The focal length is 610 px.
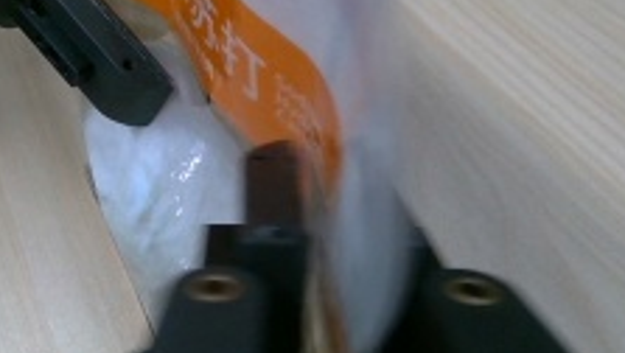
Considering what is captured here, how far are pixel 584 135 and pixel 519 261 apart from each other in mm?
56

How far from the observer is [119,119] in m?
0.16

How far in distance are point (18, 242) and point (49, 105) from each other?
0.07 meters

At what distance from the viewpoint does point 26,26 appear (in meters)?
0.15

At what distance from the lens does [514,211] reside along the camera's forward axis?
21.0cm

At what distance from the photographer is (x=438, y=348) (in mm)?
68

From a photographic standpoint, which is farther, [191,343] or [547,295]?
[547,295]

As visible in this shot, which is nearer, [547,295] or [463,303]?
[463,303]

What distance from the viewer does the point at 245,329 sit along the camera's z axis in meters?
0.07

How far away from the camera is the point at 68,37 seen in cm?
15.1

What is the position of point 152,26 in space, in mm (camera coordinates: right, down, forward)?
(-43, -40, 158)

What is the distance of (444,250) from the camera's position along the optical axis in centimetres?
20.5

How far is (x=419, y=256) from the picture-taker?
0.266ft

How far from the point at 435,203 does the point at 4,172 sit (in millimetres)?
169

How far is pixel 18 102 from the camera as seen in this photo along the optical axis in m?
0.26

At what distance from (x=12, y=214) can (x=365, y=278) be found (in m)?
0.19

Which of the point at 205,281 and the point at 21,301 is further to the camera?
the point at 21,301

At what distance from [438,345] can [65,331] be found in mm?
165

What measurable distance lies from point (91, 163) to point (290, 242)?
157 mm

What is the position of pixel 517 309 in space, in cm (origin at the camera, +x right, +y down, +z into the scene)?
(2.2, 1.5, 7.1)

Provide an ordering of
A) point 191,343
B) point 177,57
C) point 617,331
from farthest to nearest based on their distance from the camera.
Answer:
point 617,331
point 177,57
point 191,343

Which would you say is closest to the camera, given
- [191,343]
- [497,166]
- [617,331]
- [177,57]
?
[191,343]

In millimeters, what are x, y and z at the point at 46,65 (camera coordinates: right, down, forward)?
(-123, -51, 268)
